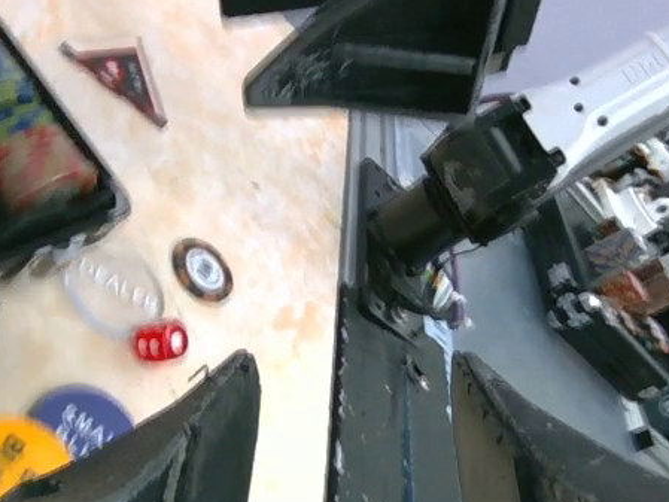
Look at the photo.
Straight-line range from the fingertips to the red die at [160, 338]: 16.7 cm.
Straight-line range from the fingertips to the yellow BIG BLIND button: 15.0 cm.
